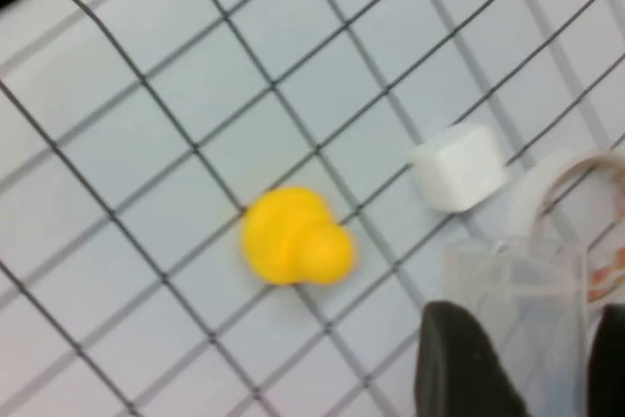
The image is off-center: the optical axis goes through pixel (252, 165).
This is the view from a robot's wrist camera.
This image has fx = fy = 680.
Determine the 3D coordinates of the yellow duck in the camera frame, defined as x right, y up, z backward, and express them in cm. (2.3, -4.1, -38.0)
